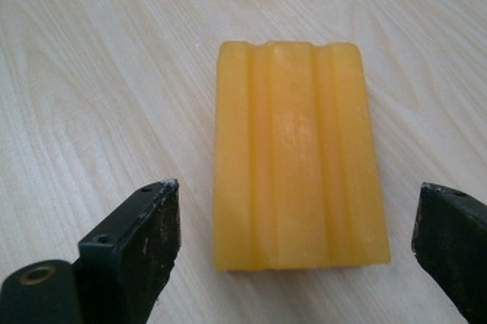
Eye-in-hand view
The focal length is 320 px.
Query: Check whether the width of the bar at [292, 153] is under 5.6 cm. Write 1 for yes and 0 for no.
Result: 0
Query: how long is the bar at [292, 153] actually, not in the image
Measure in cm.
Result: 10.6 cm
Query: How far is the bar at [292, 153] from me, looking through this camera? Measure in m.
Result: 0.139 m
